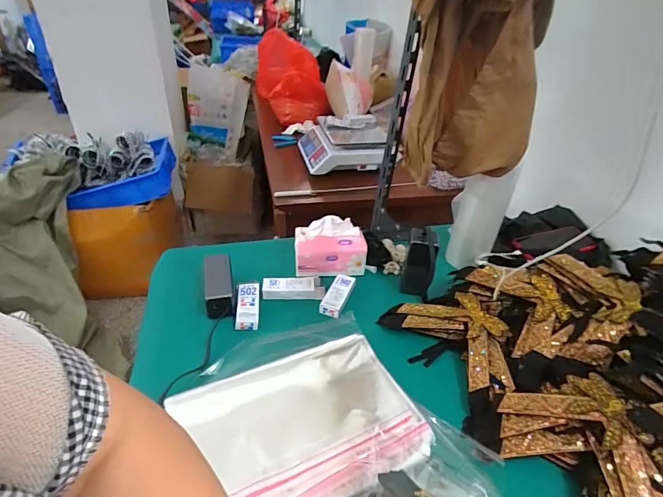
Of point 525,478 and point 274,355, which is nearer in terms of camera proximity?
point 525,478

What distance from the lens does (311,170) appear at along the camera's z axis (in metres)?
1.205

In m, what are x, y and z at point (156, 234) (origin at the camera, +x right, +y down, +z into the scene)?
(-0.712, -0.057, 1.547)

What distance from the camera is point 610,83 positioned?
734 millimetres

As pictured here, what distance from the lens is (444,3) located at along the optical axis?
19.72 inches

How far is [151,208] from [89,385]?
1.460 metres

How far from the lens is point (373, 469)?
1.584 feet

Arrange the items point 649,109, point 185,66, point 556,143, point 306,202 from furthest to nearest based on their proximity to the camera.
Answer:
1. point 185,66
2. point 306,202
3. point 556,143
4. point 649,109

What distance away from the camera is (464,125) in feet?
1.998

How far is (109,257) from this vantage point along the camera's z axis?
60.41 inches

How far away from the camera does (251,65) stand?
7.157ft

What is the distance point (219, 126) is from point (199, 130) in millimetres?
130

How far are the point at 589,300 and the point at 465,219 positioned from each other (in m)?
0.286

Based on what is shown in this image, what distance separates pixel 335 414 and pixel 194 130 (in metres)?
2.033

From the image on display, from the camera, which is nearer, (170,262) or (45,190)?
(170,262)

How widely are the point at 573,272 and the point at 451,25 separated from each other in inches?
17.43

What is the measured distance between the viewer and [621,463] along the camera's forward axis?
1.477ft

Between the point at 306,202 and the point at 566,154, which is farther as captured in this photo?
the point at 306,202

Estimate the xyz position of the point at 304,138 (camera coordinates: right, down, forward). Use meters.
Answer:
(-0.095, -0.394, 1.363)

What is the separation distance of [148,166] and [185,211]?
428mm

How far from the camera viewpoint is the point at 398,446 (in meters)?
0.504

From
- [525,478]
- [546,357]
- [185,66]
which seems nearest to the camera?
[525,478]

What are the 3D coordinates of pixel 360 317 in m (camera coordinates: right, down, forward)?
(0.054, 0.127, 0.700)
